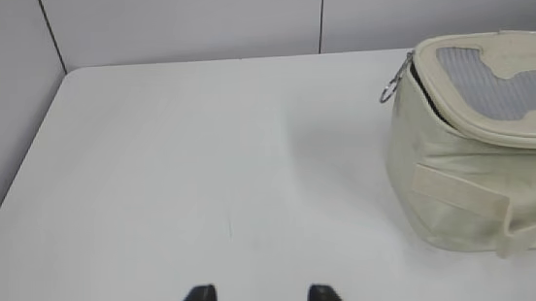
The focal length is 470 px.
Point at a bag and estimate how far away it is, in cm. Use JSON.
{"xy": [475, 151], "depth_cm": 36.2}
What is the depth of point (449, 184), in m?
0.392
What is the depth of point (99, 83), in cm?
67.5
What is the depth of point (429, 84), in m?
0.376
